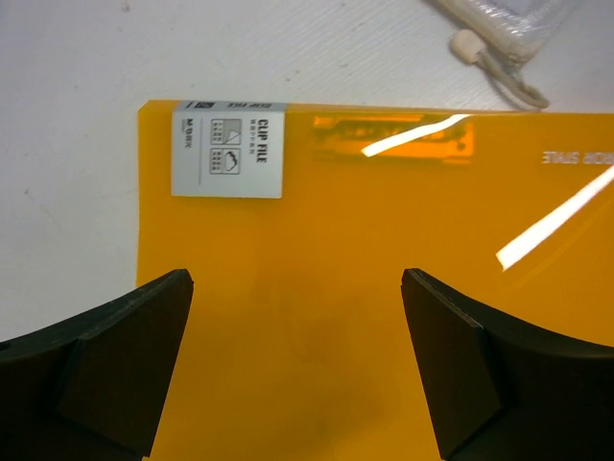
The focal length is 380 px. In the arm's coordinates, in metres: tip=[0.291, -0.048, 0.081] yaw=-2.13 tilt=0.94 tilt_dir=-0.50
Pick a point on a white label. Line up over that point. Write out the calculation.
White label: pixel (226, 143)
Where the gripper would land: (313, 269)
Offset right in the image: about -0.051 m
Offset up in the image: about 0.076 m
Image right, in the arm's axes = (cos(yaw), sin(yaw)) = (cos(-2.13), sin(-2.13)) = (-0.531, -0.848)
Image up, in the arm's axes = (-sin(yaw), cos(yaw)) = (0.848, -0.531)
Move = offset right * image right + offset up * image up = -0.051 * (-0.531, -0.848) + 0.076 * (0.848, -0.531) = (0.092, 0.003) m
Goal = tip + move = (0.291, -0.048) + (0.092, 0.003) = (0.383, -0.045) m
Length of the move = sqrt(0.092^2 + 0.003^2) = 0.092 m
Lined up to begin with (within 0.02 m)? 0.092 >= 0.02, so no
